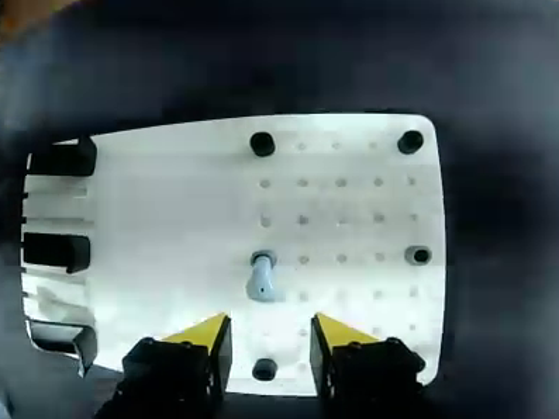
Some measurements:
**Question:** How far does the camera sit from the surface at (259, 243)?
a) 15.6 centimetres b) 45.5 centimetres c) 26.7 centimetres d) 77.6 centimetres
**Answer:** a

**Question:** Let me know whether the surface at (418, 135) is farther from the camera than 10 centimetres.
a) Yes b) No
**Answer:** a

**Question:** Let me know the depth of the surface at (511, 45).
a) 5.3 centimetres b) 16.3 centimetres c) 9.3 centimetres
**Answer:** b

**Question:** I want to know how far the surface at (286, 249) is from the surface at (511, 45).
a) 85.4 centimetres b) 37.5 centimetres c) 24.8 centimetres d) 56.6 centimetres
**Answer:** c

